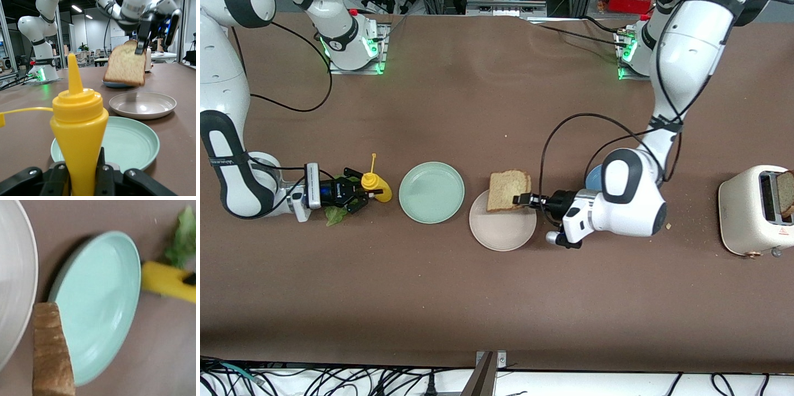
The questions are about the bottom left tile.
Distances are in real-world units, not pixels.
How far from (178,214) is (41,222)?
36.2 centimetres

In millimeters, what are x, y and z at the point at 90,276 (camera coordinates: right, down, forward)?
(-10, -28, 436)

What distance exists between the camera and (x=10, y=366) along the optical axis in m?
0.362

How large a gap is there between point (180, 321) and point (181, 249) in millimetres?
237

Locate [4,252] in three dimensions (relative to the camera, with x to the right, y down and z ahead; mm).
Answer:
(-82, -39, 297)

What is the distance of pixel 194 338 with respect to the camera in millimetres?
997

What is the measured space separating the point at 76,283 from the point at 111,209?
0.353ft

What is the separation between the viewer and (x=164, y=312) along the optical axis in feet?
2.364

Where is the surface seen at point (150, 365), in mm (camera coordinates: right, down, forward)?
(110, 143, 746)

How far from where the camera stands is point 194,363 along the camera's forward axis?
1.094m

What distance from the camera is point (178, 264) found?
2.143 ft

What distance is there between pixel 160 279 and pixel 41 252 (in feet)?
0.773

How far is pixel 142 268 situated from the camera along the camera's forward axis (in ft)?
1.794

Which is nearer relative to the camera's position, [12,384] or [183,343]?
[12,384]

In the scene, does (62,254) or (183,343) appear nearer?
(62,254)

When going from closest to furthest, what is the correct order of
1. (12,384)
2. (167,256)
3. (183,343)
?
1. (12,384)
2. (167,256)
3. (183,343)

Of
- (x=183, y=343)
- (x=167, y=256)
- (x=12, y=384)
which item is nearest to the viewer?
(x=12, y=384)

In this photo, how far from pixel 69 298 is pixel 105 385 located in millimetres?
230

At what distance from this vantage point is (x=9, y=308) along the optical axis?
316 millimetres

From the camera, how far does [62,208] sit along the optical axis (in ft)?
1.184

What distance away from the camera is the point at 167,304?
724 millimetres

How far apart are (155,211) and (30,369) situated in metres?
0.315
